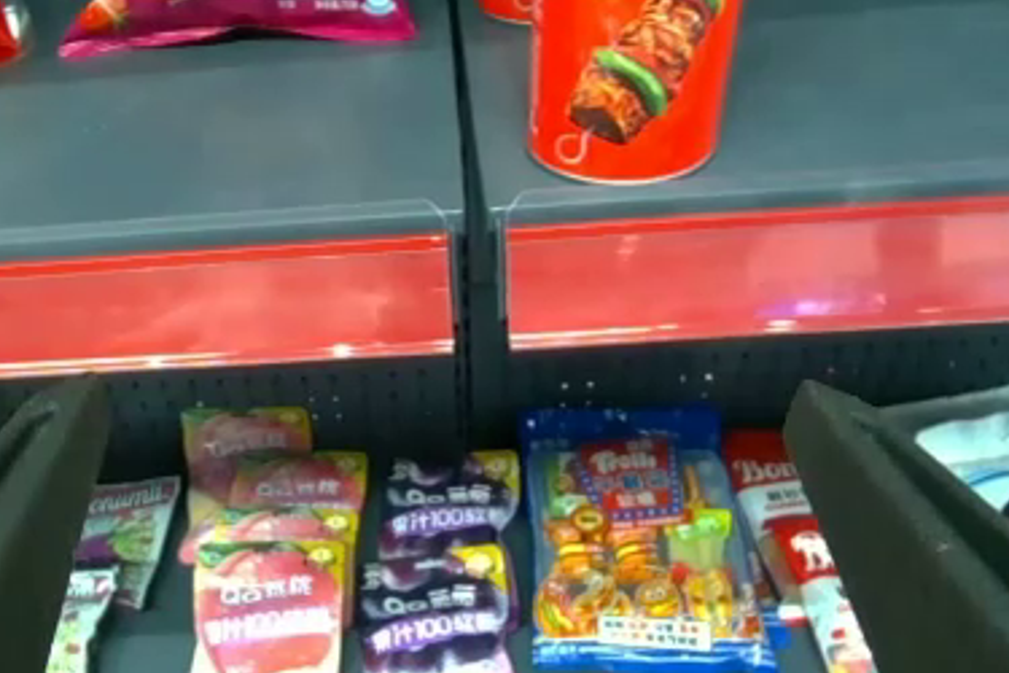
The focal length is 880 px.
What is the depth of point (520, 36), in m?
0.386
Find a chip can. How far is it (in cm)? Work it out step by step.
Pixel: (636, 20)
Opposite edges: (534, 65), (727, 65)
Size in pixels = 727 - 534 = 193 px
Physical size ~ 6.0 cm
Distance = focal length * physical size / size in pixels = 880 * 6.0 / 193 = 27.4 cm
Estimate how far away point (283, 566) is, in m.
0.651
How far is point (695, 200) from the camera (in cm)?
27.8
